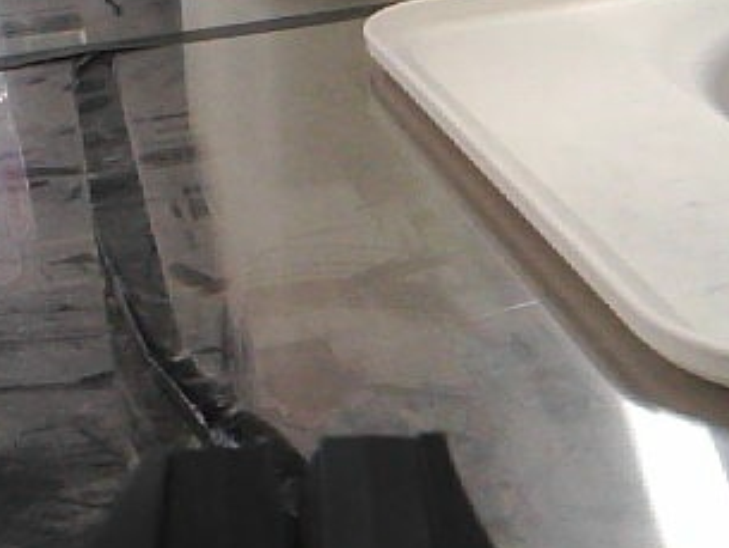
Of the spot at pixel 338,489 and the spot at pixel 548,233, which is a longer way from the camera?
the spot at pixel 548,233
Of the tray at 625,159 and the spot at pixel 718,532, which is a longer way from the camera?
the tray at 625,159
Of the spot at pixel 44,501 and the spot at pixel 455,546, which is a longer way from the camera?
the spot at pixel 44,501
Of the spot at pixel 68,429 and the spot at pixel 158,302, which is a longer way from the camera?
the spot at pixel 158,302
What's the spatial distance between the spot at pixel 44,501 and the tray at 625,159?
19.2 cm
